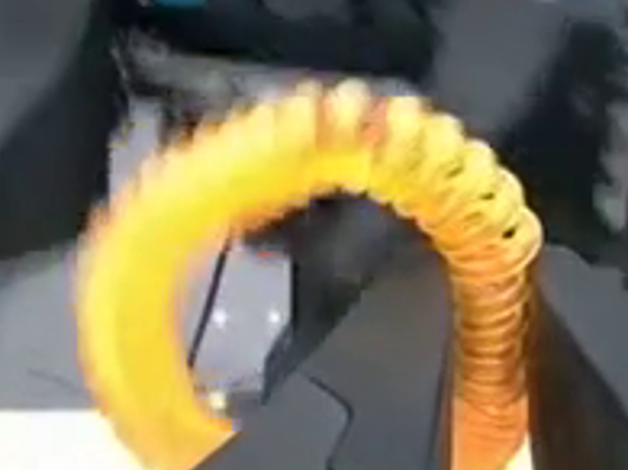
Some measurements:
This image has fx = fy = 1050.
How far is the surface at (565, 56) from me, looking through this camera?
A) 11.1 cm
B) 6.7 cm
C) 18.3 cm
C
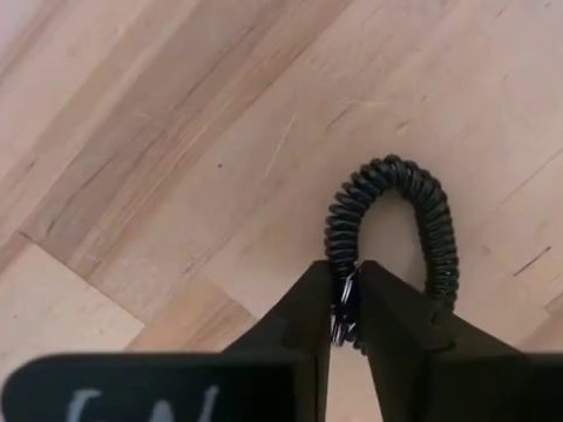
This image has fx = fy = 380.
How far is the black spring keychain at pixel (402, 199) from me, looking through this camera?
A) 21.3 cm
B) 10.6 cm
B
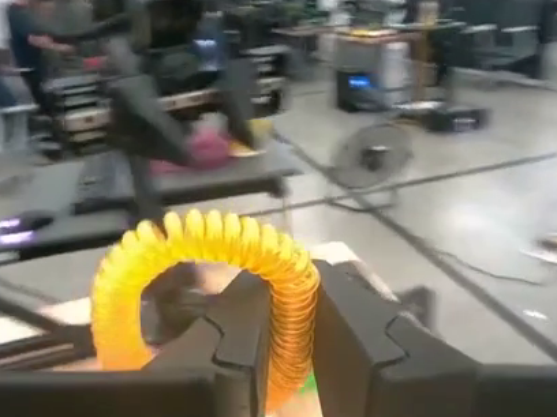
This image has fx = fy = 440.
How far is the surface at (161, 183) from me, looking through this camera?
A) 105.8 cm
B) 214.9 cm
A
